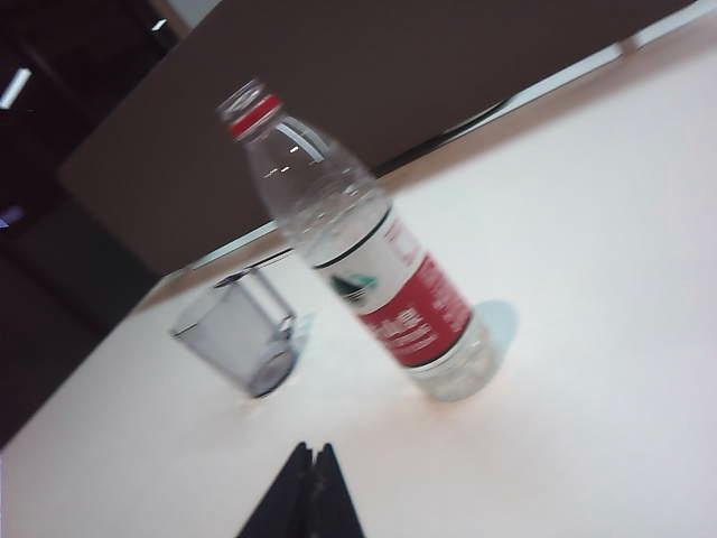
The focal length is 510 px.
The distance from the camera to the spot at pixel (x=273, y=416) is 0.464m.
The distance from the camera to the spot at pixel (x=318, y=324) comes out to 0.551m.
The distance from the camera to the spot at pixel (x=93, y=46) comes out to 2.750m.
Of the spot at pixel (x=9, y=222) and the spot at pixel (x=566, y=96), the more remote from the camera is the spot at pixel (x=9, y=222).
